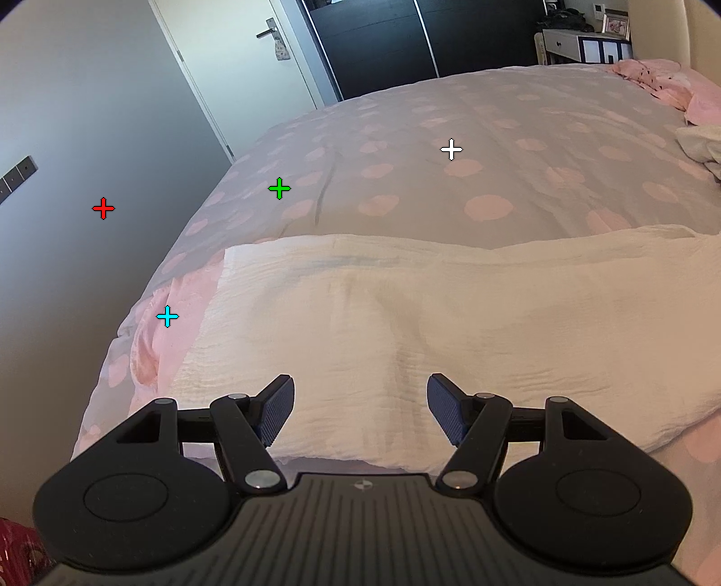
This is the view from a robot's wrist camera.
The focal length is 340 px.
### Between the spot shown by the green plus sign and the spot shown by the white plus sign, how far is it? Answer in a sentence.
The spot shown by the green plus sign lies at a distance from the spot shown by the white plus sign of about 41.2 cm.

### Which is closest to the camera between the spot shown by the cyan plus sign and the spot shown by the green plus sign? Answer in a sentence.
Of the spot shown by the cyan plus sign and the spot shown by the green plus sign, nearest the camera position is the spot shown by the cyan plus sign.

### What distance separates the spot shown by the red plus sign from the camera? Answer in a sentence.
The distance between the lens and the spot shown by the red plus sign is 123.1 cm.

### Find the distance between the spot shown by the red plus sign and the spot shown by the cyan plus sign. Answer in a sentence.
The spot shown by the red plus sign and the spot shown by the cyan plus sign sit about 142.3 cm from each other.

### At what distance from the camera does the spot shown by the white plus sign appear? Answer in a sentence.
The estimated depth of the spot shown by the white plus sign from the camera is 63.7 cm.

